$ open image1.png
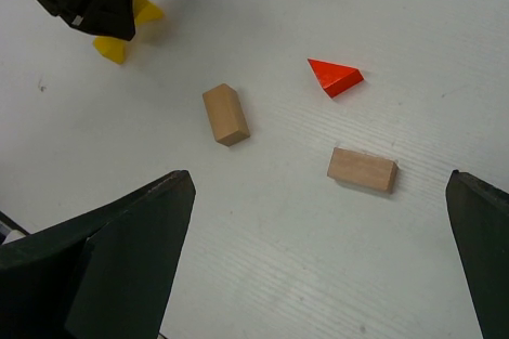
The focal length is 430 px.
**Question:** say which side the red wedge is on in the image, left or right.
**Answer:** right

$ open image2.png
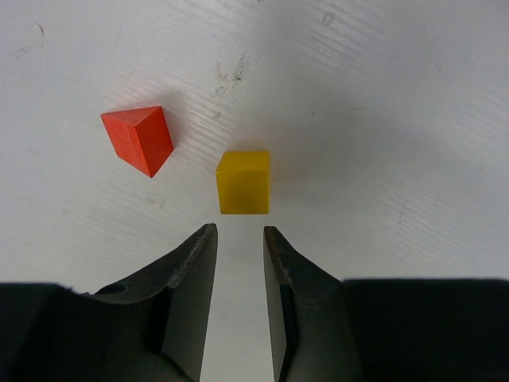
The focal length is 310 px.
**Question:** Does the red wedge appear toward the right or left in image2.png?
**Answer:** left

